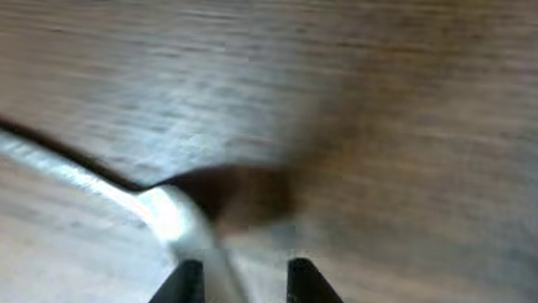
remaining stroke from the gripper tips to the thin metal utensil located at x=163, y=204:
19 mm
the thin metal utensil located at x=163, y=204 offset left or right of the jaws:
19 mm left
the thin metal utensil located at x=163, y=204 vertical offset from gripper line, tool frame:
6 mm up
